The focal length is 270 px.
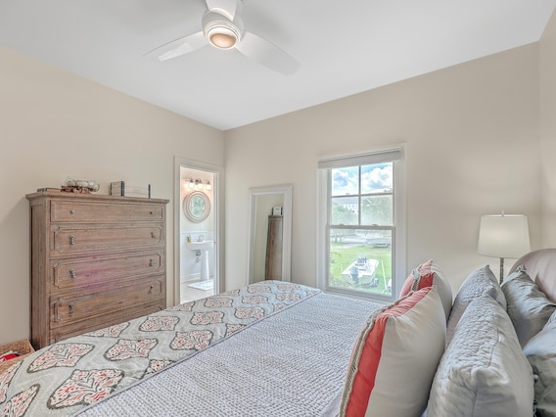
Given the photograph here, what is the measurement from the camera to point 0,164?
215 cm

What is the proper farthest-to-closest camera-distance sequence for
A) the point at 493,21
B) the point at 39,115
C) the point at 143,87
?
the point at 143,87 > the point at 39,115 > the point at 493,21

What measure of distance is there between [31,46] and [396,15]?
2.82 metres

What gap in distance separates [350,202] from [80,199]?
8.67 feet

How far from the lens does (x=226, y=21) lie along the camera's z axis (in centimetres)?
159

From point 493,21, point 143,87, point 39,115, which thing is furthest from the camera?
point 143,87

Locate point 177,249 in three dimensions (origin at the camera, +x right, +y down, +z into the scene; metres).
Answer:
(-1.29, 0.52, 3.44)

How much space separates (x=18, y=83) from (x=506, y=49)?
408cm

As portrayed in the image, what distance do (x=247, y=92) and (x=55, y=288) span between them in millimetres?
2519

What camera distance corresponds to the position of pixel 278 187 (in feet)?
11.8

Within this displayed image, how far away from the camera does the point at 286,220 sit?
3.53m

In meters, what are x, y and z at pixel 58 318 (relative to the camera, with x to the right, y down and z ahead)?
(-1.70, 0.85, 2.06)

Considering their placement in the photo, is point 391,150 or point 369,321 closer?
point 369,321

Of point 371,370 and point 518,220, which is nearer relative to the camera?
point 371,370

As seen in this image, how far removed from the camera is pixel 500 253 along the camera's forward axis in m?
1.97

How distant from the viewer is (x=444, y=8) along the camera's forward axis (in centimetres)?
181

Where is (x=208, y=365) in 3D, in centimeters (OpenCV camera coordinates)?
(-30, 68, 117)

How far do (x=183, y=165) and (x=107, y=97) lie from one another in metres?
1.14

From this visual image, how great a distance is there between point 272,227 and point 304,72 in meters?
1.96

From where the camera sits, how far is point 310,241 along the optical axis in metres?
3.34

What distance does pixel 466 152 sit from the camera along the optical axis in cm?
244

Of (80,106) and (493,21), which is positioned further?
(80,106)

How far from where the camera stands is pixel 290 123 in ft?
11.7
